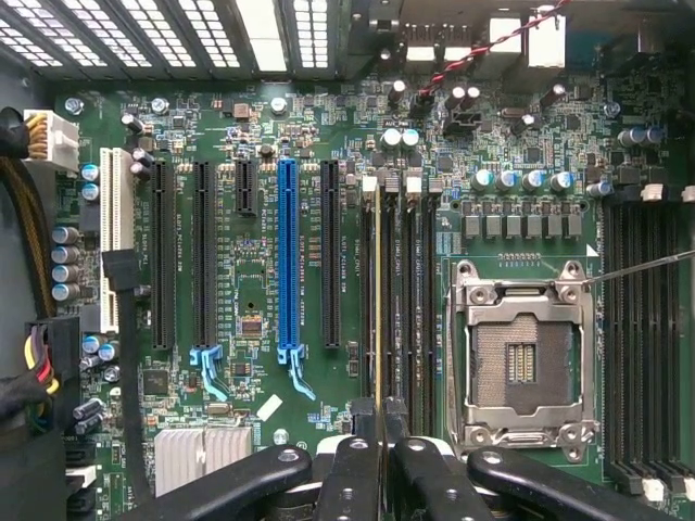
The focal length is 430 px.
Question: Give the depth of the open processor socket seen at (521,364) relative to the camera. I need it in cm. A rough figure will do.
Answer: 22 cm

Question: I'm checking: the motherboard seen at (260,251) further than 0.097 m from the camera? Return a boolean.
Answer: true

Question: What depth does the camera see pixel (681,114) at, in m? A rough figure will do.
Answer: 0.21 m

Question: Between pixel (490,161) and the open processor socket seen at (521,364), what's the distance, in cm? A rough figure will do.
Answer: 10 cm

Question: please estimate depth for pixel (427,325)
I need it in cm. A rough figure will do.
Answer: 21 cm

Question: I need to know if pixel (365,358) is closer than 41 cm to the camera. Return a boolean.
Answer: true

